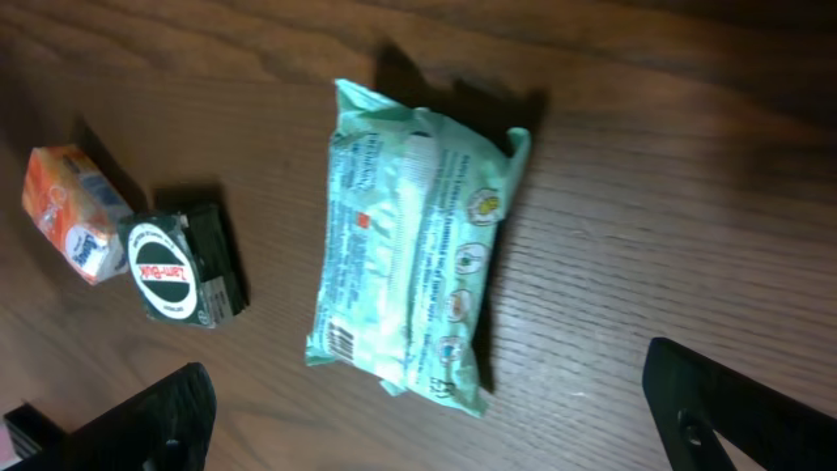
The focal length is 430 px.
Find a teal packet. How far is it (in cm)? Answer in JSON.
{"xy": [423, 181], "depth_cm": 13.3}
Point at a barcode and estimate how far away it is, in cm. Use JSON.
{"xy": [341, 339], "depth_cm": 16.7}
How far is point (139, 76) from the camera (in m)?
0.228
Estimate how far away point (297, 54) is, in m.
0.177
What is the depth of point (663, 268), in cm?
13.5
